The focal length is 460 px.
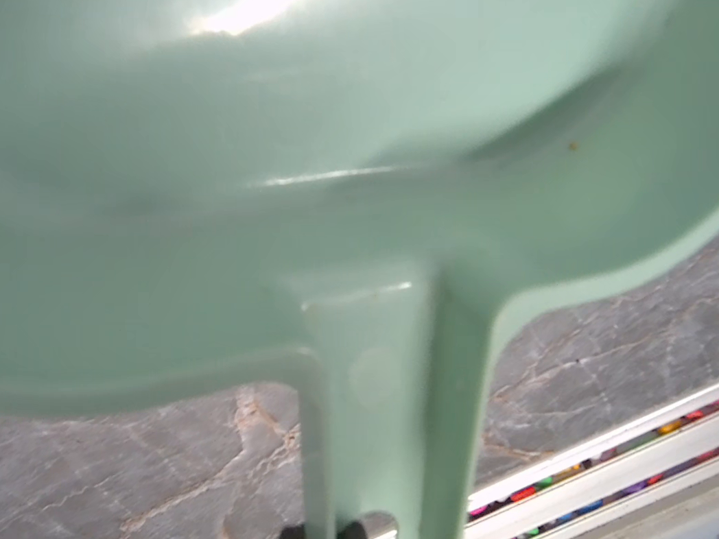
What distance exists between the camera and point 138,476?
0.501ft

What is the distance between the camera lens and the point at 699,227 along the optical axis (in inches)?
2.91

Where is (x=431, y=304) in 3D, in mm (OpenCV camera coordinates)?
(11, 5, 72)

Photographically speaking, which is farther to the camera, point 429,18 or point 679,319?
point 679,319

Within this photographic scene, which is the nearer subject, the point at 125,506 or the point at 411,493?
the point at 411,493

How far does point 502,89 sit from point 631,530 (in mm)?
234

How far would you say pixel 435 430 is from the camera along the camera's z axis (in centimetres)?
8.1

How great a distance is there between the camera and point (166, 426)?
0.147m

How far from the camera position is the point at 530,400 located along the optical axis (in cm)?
17.9

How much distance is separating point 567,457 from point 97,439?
185 millimetres

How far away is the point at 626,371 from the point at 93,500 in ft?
0.658

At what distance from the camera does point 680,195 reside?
0.251 feet

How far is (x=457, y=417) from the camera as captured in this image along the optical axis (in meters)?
0.076

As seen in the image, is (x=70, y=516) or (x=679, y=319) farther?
(x=679, y=319)

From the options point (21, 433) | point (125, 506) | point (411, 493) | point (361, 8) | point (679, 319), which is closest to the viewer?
point (361, 8)

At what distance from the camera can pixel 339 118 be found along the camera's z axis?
0.239ft

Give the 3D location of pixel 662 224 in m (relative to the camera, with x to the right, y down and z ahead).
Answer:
(0.045, -0.006, 0.075)

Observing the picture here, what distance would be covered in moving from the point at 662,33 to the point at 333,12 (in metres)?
0.053

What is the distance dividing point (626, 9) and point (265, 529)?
0.185 meters

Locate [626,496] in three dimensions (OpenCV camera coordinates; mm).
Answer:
(123, 100, 227)

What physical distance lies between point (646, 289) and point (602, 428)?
0.061m

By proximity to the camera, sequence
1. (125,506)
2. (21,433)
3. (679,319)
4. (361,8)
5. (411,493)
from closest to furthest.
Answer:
(361,8) → (411,493) → (21,433) → (125,506) → (679,319)

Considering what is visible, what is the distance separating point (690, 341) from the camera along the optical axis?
7.23 inches
